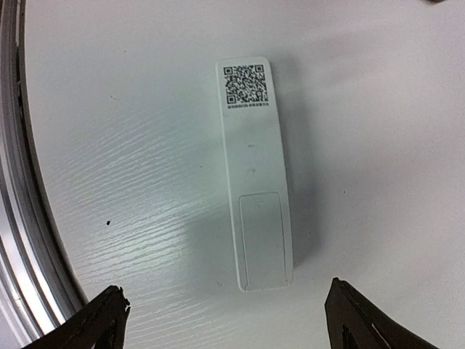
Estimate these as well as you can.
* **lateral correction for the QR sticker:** Right
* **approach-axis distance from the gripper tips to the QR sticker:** 9 centimeters
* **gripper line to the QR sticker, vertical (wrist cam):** Up 7 centimeters
